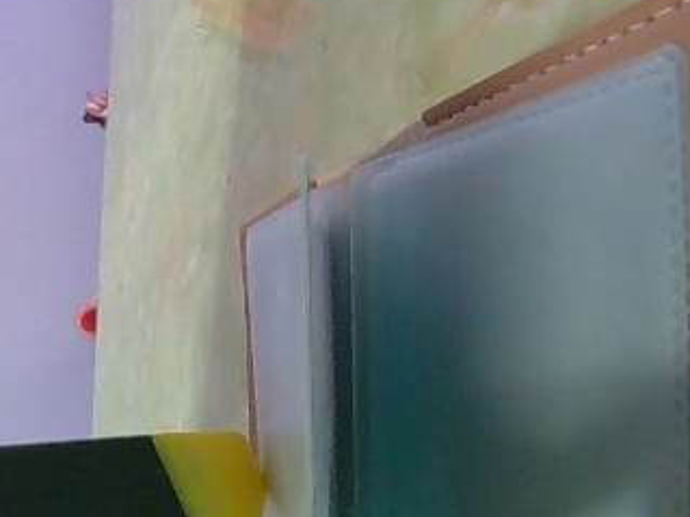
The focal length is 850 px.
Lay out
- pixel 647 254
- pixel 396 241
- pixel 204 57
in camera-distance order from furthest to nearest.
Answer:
pixel 204 57 > pixel 396 241 > pixel 647 254

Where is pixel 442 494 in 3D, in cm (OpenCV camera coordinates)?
(1.3, 3.2, 11.4)

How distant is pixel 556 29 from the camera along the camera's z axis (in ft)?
0.364

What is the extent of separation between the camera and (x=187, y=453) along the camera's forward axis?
15.8 cm

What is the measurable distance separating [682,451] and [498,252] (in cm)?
3.5

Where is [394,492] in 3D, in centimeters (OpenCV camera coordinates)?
(0.7, 3.5, 12.6)

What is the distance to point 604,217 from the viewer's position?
8.8 cm

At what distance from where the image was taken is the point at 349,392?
0.462 ft

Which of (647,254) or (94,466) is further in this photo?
(94,466)

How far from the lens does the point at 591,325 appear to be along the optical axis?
89 mm

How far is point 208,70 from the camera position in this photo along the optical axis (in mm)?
304

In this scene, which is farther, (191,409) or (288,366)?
(191,409)

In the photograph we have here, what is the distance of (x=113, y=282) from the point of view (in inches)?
19.62

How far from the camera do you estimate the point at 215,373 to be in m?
0.258

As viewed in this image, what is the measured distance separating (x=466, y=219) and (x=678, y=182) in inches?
1.43

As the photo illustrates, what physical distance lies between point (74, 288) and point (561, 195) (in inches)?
24.03

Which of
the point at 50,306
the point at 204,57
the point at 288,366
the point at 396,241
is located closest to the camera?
the point at 396,241

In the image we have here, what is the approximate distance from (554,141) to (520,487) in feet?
0.131

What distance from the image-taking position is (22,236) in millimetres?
649

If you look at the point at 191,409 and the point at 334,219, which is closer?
the point at 334,219

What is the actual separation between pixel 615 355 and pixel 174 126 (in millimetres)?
299

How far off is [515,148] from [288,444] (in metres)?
0.085

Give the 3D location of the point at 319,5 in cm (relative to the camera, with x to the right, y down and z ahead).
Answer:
(-0.6, -5.8, 19.8)
